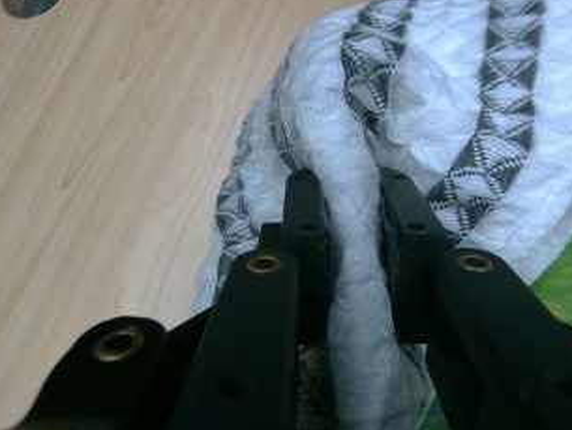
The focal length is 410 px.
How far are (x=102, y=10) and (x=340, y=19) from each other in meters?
0.214

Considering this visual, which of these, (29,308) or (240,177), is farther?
(29,308)

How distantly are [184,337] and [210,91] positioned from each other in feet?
0.664

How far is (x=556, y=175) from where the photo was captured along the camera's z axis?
109 mm

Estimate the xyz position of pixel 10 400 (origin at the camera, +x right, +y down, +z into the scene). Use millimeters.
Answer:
(-144, 97, 224)

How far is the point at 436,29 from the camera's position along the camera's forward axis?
13.1 centimetres

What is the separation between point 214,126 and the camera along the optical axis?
0.791 feet

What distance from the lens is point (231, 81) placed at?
0.809ft

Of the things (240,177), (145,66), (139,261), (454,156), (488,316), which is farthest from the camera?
(145,66)

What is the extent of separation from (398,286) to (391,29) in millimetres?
90

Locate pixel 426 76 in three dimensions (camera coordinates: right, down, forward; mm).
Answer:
(42, -41, 118)

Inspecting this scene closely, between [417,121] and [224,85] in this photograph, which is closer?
[417,121]

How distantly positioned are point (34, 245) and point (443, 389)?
9.56 inches

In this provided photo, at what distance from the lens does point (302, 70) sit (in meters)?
0.123

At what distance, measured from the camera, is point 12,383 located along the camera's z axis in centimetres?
22.6

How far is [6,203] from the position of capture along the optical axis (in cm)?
25.5

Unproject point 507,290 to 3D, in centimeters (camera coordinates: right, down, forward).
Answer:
(3.7, 1.3, 6.6)

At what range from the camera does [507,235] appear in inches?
4.19

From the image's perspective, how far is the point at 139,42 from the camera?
0.267 metres

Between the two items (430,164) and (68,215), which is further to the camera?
(68,215)

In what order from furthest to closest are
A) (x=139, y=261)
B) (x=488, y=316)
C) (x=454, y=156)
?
(x=139, y=261) > (x=454, y=156) > (x=488, y=316)
